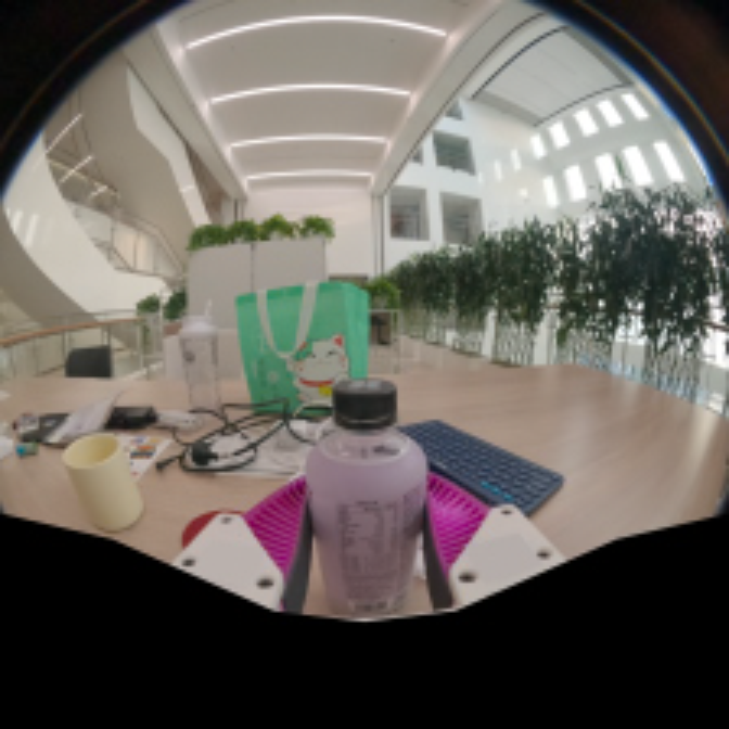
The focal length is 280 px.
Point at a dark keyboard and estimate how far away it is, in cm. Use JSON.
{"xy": [496, 476], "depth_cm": 30.0}
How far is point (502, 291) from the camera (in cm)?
273.8
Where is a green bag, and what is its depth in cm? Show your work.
Location: (297, 343)
Endpoints: (299, 289), (314, 402)
Size in the image = √((314 − 299)² + (402 − 289)²) = 114 px
Real size ≈ 22.1 cm
Distance from the camera = focal length × real size / size in the image = 280 × 22.1 / 114 = 54.3 cm
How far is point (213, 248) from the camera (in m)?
2.64
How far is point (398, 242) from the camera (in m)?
6.93
